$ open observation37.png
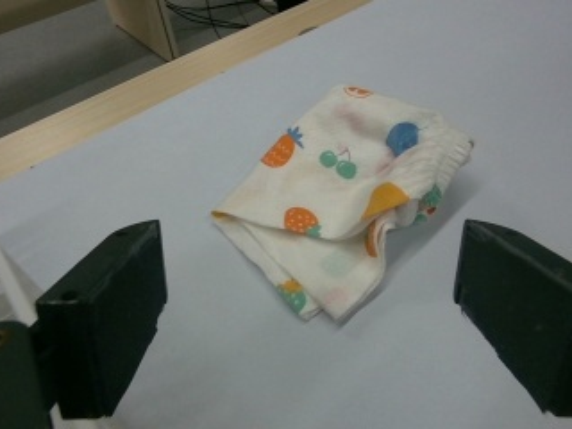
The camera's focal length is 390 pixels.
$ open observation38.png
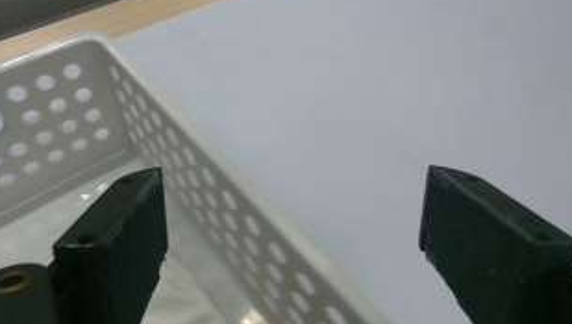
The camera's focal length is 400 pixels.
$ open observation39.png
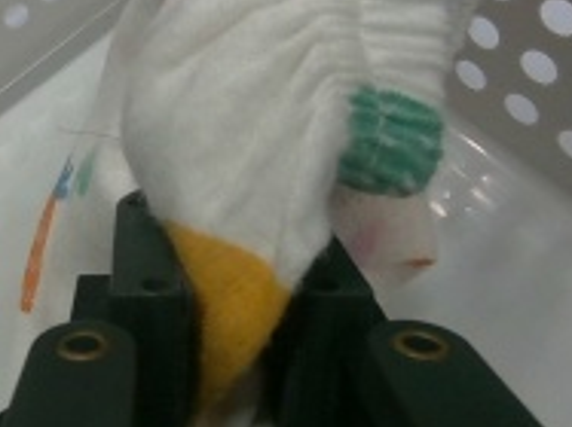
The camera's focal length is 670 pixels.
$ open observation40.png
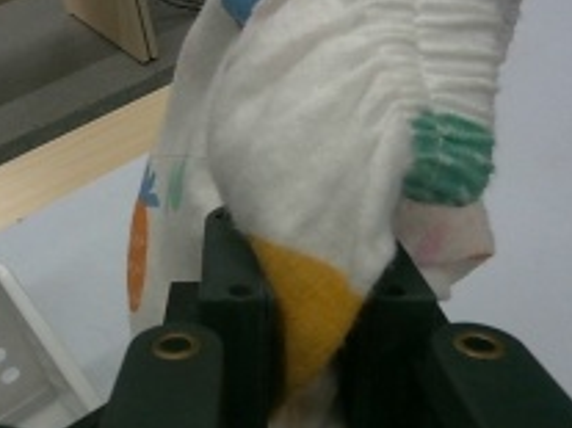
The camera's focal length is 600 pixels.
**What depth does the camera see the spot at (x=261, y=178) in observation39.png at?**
~8.1 cm

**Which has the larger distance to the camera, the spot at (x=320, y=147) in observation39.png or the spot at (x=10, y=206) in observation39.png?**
the spot at (x=10, y=206) in observation39.png

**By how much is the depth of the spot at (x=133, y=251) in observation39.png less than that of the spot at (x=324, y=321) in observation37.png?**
15.0 cm

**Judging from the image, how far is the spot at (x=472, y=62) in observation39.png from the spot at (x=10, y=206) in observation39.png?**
~14.0 cm

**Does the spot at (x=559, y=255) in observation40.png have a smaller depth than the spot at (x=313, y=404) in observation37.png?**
no

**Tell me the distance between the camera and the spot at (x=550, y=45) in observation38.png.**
~37.4 cm

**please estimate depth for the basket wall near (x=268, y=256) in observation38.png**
~15.6 cm

